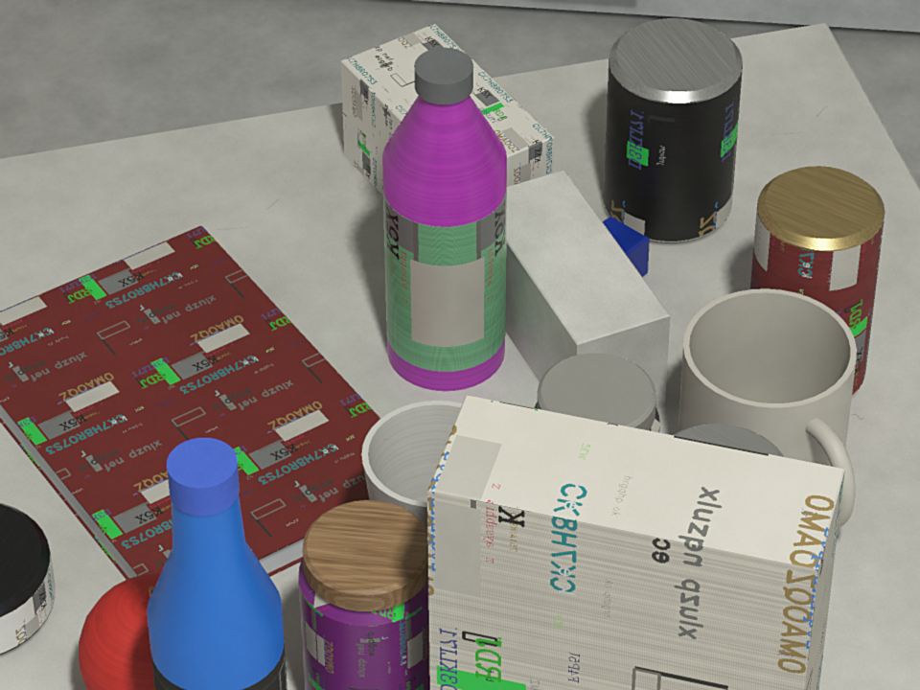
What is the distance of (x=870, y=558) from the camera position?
1590 mm

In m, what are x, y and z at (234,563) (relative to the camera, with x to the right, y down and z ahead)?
(-0.098, 0.095, 1.346)

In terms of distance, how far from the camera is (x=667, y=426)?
5.446 ft

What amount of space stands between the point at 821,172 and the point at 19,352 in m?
0.441

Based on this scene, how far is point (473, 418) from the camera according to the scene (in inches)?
53.11

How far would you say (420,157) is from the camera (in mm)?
1582

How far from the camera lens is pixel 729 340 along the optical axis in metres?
1.619

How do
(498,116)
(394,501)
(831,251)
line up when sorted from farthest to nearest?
(498,116), (831,251), (394,501)

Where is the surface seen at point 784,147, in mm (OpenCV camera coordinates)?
(191, -117, 1829)

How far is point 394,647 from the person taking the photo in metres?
1.443

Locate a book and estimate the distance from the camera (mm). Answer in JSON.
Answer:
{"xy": [170, 383], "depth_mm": 1660}

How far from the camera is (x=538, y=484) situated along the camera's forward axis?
4.331 feet

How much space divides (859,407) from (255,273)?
1.140 feet

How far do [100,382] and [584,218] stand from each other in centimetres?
27.5

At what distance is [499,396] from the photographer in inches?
66.04

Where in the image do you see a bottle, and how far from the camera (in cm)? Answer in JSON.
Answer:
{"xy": [445, 232], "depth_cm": 160.1}

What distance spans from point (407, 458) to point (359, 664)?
0.132 m

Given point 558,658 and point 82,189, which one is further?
point 82,189

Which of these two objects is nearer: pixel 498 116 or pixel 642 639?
pixel 642 639
